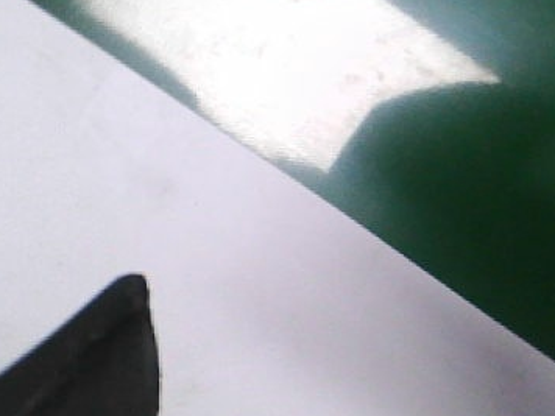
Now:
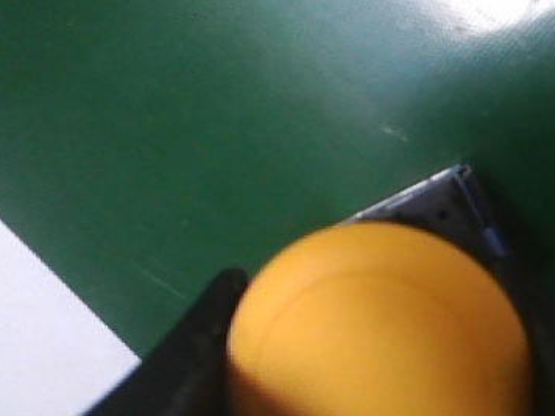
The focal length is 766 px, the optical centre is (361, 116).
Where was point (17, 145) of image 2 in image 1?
out of view
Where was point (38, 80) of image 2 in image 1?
out of view
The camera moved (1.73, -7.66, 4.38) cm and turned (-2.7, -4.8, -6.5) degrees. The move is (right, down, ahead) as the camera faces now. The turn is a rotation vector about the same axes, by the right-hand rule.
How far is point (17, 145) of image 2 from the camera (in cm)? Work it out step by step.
In image 1: out of view, so can't triangulate
Depth ≈ 18.7 cm
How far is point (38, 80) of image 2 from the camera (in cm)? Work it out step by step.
In image 1: out of view, so can't triangulate
Depth ≈ 18.5 cm
